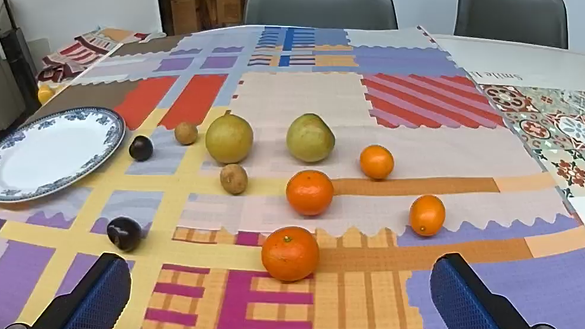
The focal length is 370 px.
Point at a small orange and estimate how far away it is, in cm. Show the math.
Pixel: (290, 251)
Edge pixels: (261, 254), (318, 254)
Apparent size = 318 - 261 = 57 px
Actual size ≈ 4.0 cm
Depth = focal length · actual size / apparent size = 370 · 4.0 / 57 = 26.0 cm
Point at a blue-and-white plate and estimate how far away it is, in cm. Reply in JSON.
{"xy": [56, 149], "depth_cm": 41.8}
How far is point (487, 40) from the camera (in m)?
0.754
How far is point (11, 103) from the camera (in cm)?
182.4
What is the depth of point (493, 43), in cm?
74.4
